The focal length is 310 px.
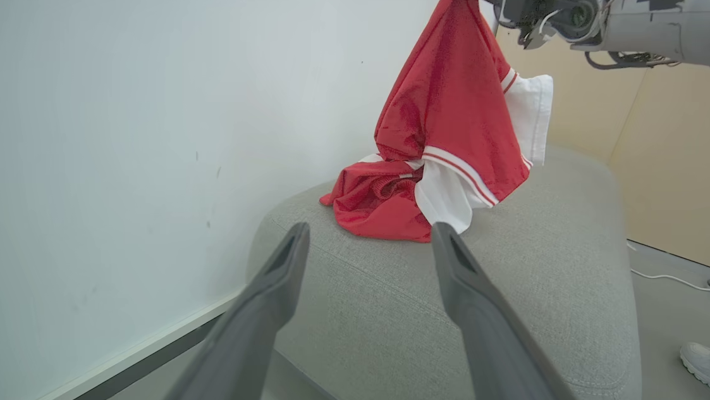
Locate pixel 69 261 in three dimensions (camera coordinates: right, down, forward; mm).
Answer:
(-391, 83, 412)

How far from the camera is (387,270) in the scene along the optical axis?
38.4cm

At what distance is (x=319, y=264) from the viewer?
417mm

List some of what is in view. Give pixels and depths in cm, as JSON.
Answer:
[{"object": "seat", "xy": [533, 285], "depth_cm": 35.2}]

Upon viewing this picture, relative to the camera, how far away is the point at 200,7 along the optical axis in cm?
45.3

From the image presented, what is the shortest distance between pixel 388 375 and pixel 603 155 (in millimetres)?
1314

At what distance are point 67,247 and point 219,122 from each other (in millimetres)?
281

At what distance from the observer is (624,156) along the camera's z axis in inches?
44.64

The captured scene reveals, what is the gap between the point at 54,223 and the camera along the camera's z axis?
0.39 m

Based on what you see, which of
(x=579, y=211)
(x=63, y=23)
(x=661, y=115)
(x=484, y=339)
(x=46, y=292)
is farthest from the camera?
(x=661, y=115)

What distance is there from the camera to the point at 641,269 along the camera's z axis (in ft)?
3.43

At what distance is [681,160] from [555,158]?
2.086 ft

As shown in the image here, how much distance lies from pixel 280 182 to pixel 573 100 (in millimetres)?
1197

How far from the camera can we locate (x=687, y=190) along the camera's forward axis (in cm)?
104.9

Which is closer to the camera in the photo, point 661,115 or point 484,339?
point 484,339

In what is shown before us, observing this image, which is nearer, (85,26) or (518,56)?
(85,26)

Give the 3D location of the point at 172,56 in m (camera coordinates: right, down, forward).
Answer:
(-0.256, -0.202, 0.445)

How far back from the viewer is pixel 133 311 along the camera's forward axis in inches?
19.71
